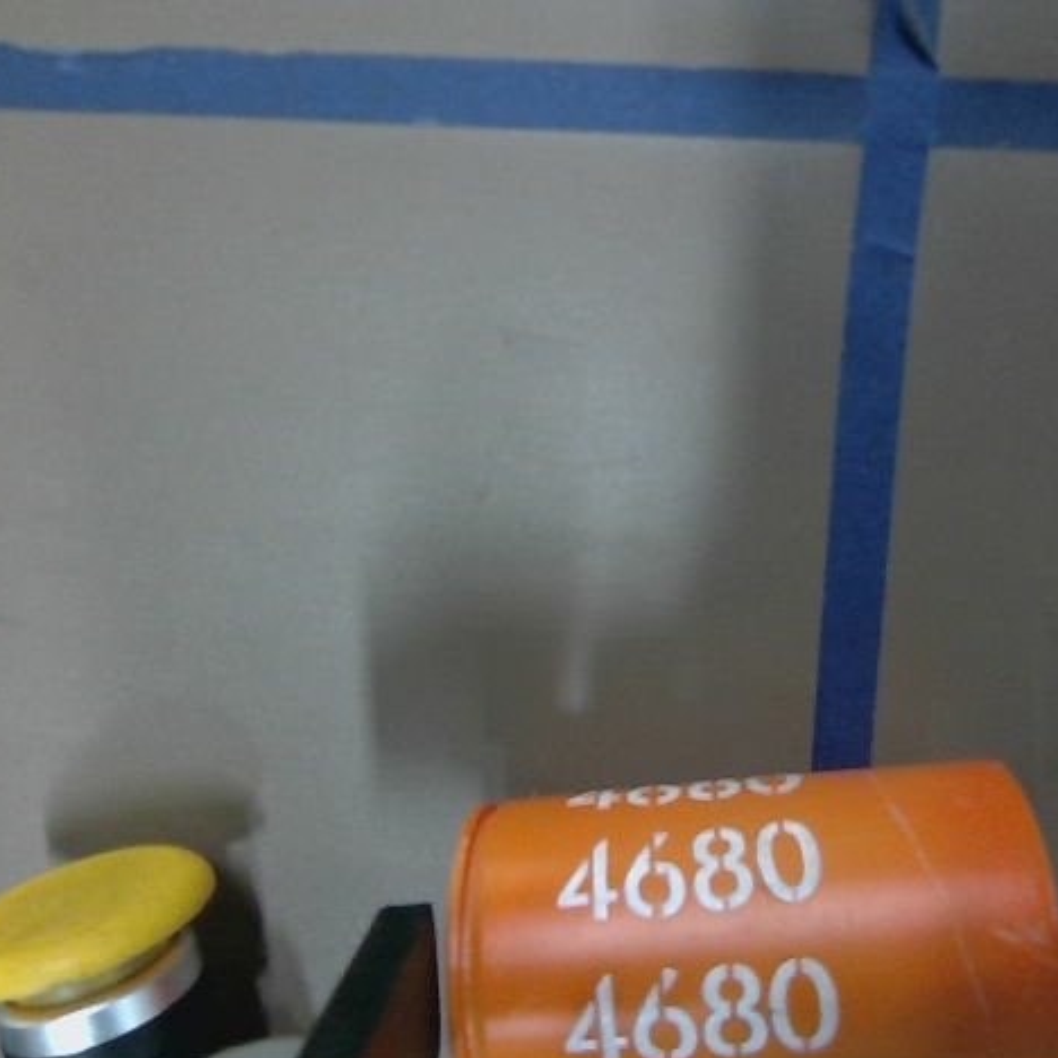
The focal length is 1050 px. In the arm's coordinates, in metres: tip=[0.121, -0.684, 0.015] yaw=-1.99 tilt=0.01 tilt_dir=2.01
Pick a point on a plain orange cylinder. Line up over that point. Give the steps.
Plain orange cylinder: pixel (837, 928)
Where the gripper would land: (747, 922)
Error right in the picture ≈ 0.010 m
Error up in the picture ≈ 0.013 m
Picture right, in the arm's axes = (cos(yaw), sin(yaw)) = (cos(-1.99), sin(-1.99)) = (-0.407, -0.913)
Picture up, in the arm's axes = (-sin(yaw), cos(yaw)) = (0.913, -0.407)
Move = error right * picture right + error up * picture up = 0.010 * (-0.407, -0.913) + 0.013 * (0.913, -0.407) = (0.008, -0.014) m
New position = tip + move = (0.121, -0.684) + (0.008, -0.014) = (0.129, -0.698) m
Length of the move = sqrt(0.008^2 + (-0.014)^2) = 0.016 m
Already lined up (within 0.02 m)? 0.016 < 0.02, so yes
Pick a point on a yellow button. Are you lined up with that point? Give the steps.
Yellow button: pixel (96, 914)
Where the gripper would land: (747, 922)
Error right in the picture ≈ -0.096 m
Error up in the picture ≈ 0.005 m
Picture right, in the arm's axes = (cos(yaw), sin(yaw)) = (cos(-1.99), sin(-1.99)) = (-0.407, -0.913)
Picture up, in the arm's axes = (-sin(yaw), cos(yaw)) = (0.913, -0.407)
Move = error right * picture right + error up * picture up = -0.096 * (-0.407, -0.913) + 0.005 * (0.913, -0.407) = (0.044, 0.086) m
New position = tip + move = (0.121, -0.684) + (0.044, 0.086) = (0.165, -0.598) m
Length of the move = sqrt(0.044^2 + 0.086^2) = 0.097 m
Lined up (within 0.02 m)? 0.097 >= 0.02, so no
